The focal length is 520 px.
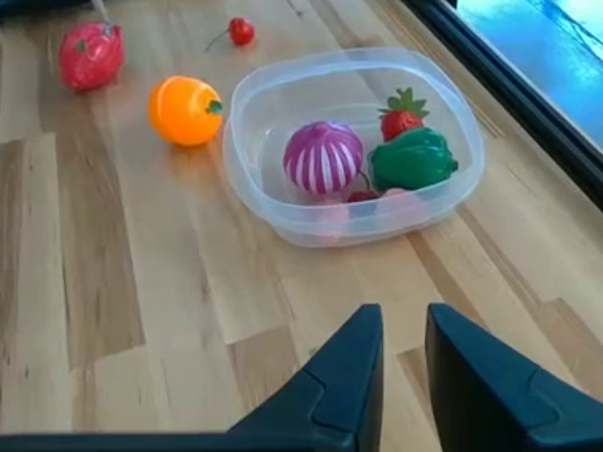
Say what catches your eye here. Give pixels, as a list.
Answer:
- clear tupperware [355, 150]

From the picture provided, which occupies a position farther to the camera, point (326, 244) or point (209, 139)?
point (209, 139)

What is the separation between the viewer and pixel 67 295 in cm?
34.7

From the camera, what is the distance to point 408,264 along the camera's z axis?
0.34m

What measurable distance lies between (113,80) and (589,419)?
51.3cm

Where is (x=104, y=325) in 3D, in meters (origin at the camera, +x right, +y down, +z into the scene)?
(-0.118, 0.061, 0.329)

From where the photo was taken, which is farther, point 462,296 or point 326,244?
point 326,244

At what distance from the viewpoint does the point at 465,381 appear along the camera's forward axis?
75 millimetres

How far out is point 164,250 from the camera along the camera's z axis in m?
0.36

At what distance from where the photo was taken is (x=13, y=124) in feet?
1.54

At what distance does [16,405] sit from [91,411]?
4.2 centimetres

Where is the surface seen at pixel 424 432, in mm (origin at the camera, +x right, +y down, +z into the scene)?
(65, 109, 266)

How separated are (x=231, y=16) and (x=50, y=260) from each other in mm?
326

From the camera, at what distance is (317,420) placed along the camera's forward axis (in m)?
0.06

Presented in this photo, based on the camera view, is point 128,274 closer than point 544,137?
Yes

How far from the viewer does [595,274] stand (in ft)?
1.03

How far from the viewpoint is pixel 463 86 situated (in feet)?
1.49

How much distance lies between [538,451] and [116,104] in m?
0.48
